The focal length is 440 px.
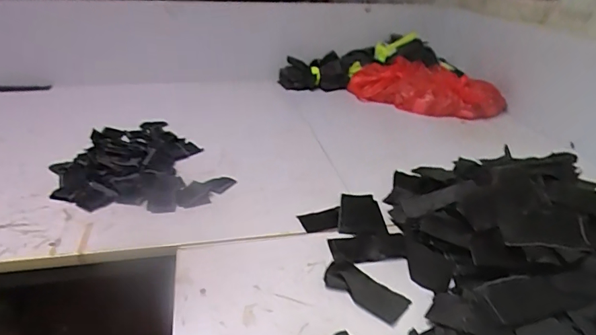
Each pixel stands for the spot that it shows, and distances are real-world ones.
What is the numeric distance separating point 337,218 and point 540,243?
0.953 feet

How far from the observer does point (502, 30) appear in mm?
1298

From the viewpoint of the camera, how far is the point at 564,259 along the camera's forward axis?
1.889 ft

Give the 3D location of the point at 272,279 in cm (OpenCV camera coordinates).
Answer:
(-3.4, 14.9, 58.9)

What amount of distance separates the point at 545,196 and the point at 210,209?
51.9cm

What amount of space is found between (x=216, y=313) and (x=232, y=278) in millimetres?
64

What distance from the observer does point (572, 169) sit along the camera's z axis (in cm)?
70.9

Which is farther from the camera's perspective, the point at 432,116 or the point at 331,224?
the point at 432,116

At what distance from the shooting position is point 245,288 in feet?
1.890

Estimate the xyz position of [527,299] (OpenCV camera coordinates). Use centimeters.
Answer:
(25.9, 14.9, 49.9)

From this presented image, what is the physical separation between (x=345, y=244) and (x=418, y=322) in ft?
0.567

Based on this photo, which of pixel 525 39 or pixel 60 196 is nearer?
pixel 60 196

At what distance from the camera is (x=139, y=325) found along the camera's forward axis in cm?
94.5

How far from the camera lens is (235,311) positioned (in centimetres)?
53.9

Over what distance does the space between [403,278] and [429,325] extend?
92mm

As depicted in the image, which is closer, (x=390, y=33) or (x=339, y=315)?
(x=339, y=315)

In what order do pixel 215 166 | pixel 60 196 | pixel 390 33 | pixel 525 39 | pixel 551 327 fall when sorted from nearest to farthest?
1. pixel 551 327
2. pixel 60 196
3. pixel 215 166
4. pixel 525 39
5. pixel 390 33

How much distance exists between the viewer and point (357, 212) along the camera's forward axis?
74.5 centimetres

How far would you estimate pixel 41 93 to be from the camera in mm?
1635

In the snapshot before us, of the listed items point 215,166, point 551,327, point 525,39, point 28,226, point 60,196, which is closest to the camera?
point 551,327

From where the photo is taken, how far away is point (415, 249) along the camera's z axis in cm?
61.6

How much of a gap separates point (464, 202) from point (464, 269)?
0.368ft

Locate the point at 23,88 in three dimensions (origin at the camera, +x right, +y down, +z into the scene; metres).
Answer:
(-1.024, -0.295, 1.656)
